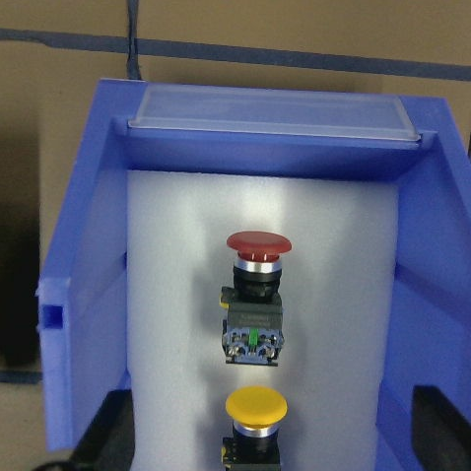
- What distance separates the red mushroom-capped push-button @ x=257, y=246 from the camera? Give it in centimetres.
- 26.1 centimetres or so.
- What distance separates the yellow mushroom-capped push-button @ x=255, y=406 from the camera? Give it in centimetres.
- 28.9 centimetres or so.
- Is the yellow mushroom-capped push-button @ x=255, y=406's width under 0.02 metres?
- No.
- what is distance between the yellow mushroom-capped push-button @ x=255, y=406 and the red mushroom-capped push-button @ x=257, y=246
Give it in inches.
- It comes to 4.2 inches.
